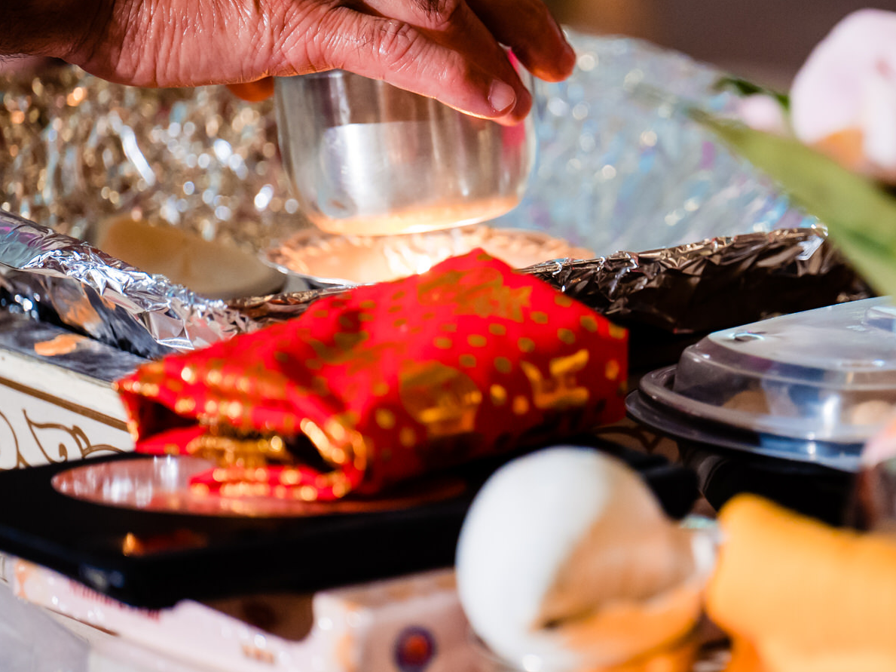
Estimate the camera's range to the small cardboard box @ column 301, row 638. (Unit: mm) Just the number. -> 956
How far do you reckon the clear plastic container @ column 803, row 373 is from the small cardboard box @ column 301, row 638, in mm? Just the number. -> 226
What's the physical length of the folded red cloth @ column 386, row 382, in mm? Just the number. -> 179
